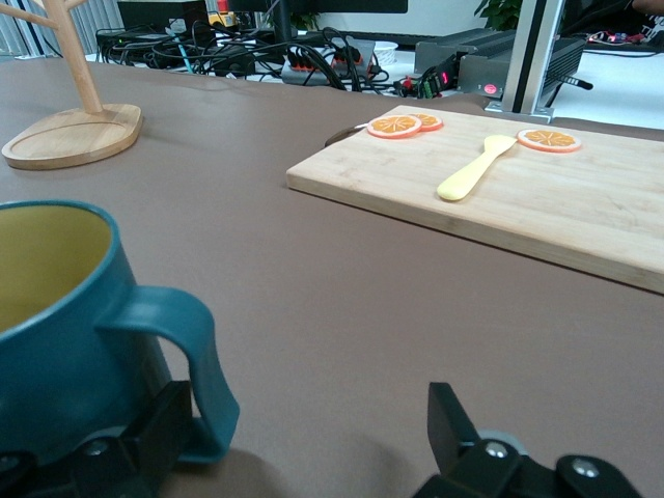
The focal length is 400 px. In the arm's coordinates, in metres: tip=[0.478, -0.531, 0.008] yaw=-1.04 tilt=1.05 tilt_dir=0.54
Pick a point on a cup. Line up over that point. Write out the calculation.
Cup: at (84, 365)
Where the gripper would land: (312, 429)
Gap right in the picture ≈ -0.057 m
Gap up in the picture ≈ -0.027 m (as if seen from straight overhead; perspective puts the point's pixel above the landing spot)
Picture right, in the arm's axes = (cos(yaw), sin(yaw)) = (cos(-1.04), sin(-1.04)) = (0.506, -0.862)
Picture up, in the arm's axes = (-sin(yaw), cos(yaw)) = (0.862, 0.506)
Move = gap right * picture right + gap up * picture up = -0.057 * (0.506, -0.862) + (-0.027) * (0.862, 0.506) = (-0.052, 0.035) m
Goal = tip + move = (0.478, -0.531) + (-0.052, 0.035) = (0.426, -0.496) m
Length of the move = sqrt((-0.052)^2 + 0.035^2) = 0.063 m
Lined up before moving (within 0.02 m)? 0.063 >= 0.02, so no
